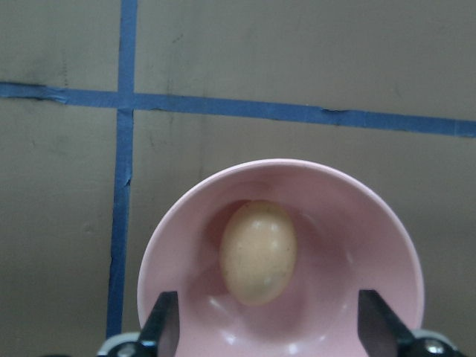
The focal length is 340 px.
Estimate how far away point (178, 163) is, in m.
0.21
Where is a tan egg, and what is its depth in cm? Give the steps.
Position in the image: (258, 247)
Endpoints: (258, 201), (258, 304)
Size in the image = 304 - 201 = 103 px
Real size ≈ 5.6 cm
Depth = focal length × real size / size in the image = 340 × 5.6 / 103 = 18.5 cm
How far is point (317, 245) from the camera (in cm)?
20.8
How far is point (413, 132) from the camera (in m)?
0.21
